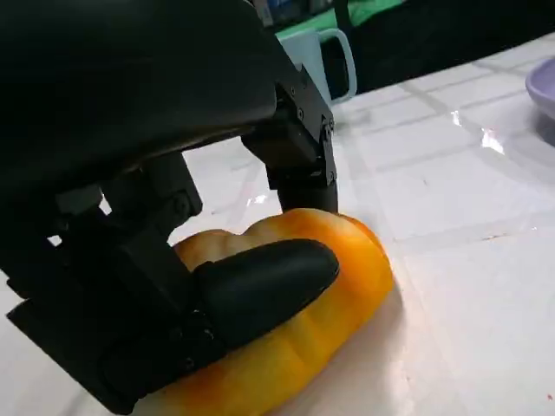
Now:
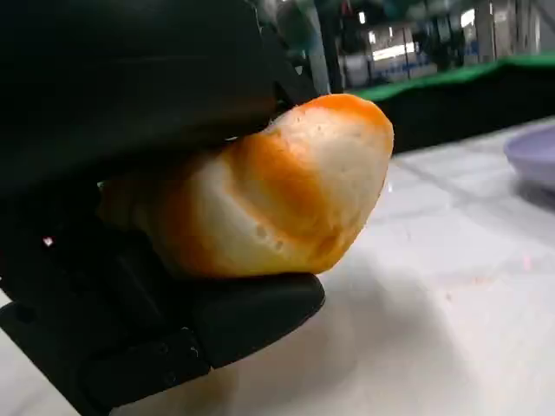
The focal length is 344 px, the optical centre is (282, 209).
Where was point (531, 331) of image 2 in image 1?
out of view
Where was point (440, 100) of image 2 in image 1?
[447, 7]
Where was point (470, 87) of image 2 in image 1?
out of view
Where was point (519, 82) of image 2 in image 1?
out of view
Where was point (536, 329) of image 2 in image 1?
out of view
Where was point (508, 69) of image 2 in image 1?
out of view
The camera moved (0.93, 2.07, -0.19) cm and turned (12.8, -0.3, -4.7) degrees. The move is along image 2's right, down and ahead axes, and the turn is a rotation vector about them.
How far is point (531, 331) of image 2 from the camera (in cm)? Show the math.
Match in image 1: out of view, so can't triangulate
Depth ≈ 10.5 cm
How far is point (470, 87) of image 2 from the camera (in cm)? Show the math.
Match in image 1: out of view, so can't triangulate
Depth ≈ 66.0 cm
